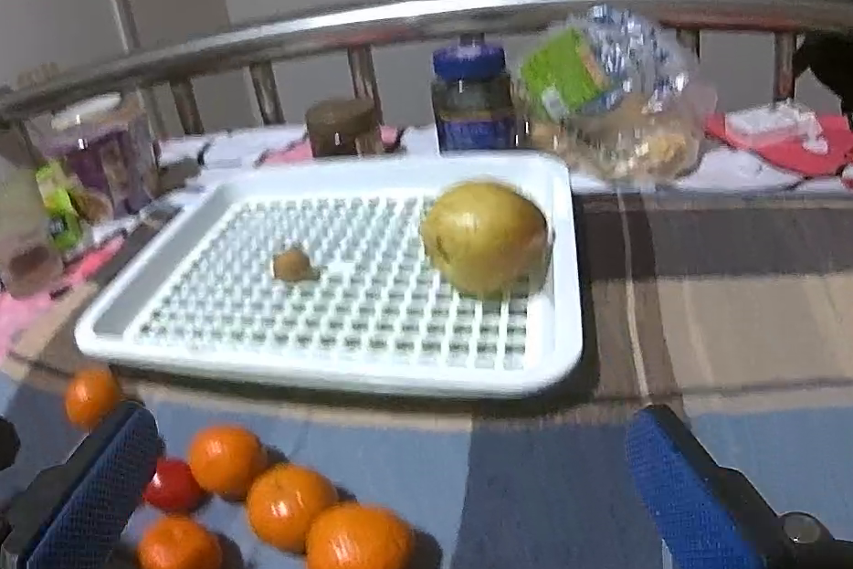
Question: Ignore everything else; how wide is the smooth yellow pear at pixel <484, 234>?
[A] 2 inches [B] 3 inches [C] 4 inches
Answer: [B] 3 inches

Question: how far between the smooth yellow pear at pixel <484, 234> and the white perforated tray at pixel <200, 304>
[A] 4 inches [B] 18 inches [C] 8 inches
Answer: [C] 8 inches

Question: distance camera the smooth yellow pear at pixel <484, 234>
[A] 12 inches [B] 47 inches [C] 24 inches
Answer: [A] 12 inches

Question: What depth would a depth sensor at the camera report for the white perforated tray at pixel <200, 304>?
[A] 8 inches [B] 31 inches [C] 4 inches [D] 15 inches
Answer: [D] 15 inches

